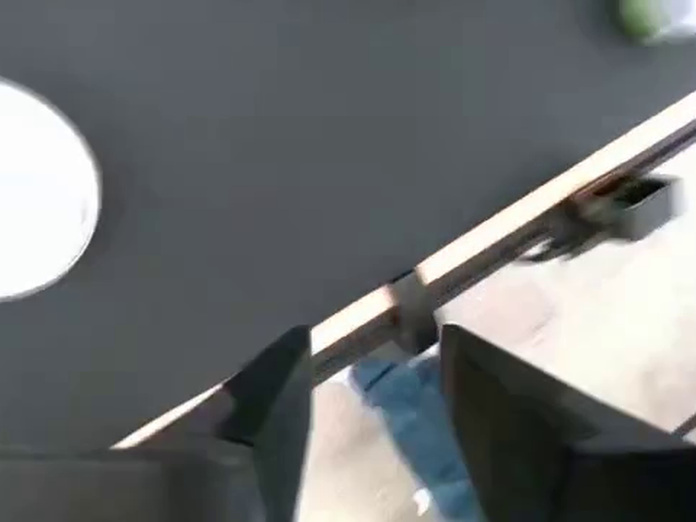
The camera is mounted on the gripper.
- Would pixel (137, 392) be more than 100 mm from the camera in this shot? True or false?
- true
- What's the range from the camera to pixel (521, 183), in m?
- Roughly 0.324 m from the viewpoint.
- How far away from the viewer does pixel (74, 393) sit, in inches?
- About 9.4 in.
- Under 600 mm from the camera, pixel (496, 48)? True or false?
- true
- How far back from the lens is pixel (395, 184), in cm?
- Depth: 28.7 cm.
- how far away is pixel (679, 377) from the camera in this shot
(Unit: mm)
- Estimated at 1855 mm.
